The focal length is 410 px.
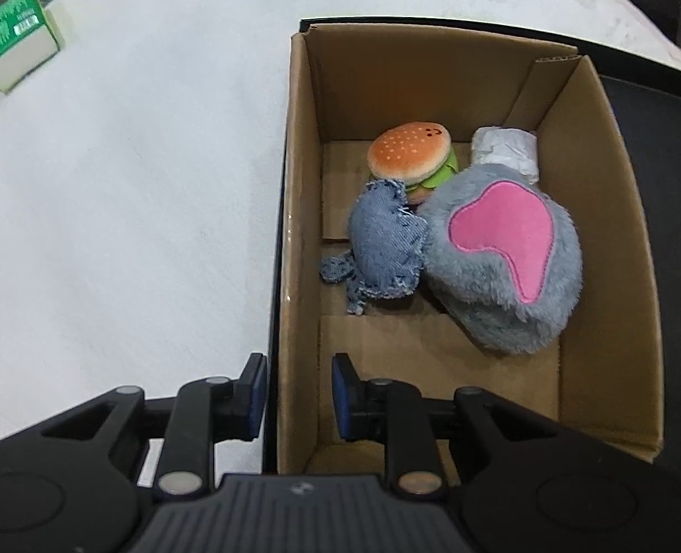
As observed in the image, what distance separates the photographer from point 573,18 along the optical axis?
0.878 feet

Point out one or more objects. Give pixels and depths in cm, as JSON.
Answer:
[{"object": "burger plush", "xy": [408, 152], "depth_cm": 18.8}, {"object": "cardboard box", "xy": [598, 284], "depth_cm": 15.9}, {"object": "denim plush", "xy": [386, 248], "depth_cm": 17.2}, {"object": "white table", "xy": [113, 201], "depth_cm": 25.1}]

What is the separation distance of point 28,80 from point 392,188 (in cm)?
42.4

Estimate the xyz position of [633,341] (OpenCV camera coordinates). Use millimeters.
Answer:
(118, 26, 131)

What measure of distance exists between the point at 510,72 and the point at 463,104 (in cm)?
3.3

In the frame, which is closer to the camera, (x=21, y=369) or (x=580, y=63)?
(x=580, y=63)

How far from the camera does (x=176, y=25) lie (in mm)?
303

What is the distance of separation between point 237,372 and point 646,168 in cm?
30.9

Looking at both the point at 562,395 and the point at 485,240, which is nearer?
the point at 485,240

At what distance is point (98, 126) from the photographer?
275 mm

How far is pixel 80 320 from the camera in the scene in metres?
0.228

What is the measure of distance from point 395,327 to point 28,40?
1.503 feet

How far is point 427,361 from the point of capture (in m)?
0.197

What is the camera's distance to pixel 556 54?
15.6 centimetres

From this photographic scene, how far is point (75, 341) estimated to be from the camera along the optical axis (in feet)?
0.734

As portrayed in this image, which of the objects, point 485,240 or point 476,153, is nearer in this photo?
point 485,240

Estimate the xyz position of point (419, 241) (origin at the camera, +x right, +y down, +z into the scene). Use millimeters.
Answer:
(32, -14, 166)

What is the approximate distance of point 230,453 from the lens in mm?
200
